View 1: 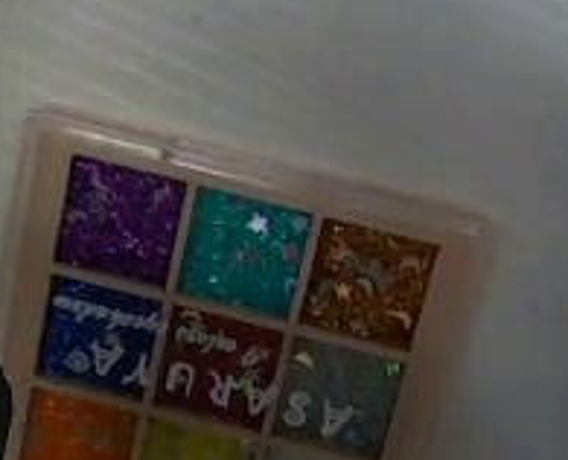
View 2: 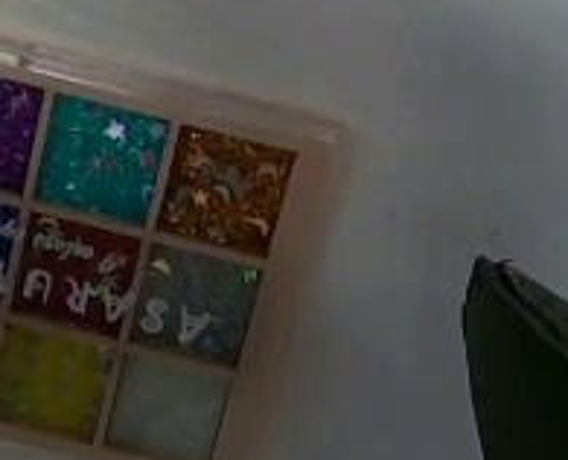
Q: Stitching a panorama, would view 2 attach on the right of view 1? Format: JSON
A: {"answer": "yes"}
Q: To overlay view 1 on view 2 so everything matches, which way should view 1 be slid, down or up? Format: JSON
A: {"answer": "up"}
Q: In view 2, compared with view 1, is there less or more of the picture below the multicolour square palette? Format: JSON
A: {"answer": "more"}
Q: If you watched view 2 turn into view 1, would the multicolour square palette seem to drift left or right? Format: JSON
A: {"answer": "right"}
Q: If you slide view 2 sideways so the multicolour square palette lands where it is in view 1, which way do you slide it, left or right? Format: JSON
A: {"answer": "right"}
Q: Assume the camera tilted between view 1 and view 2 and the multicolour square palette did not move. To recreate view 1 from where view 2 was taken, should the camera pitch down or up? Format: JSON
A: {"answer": "up"}
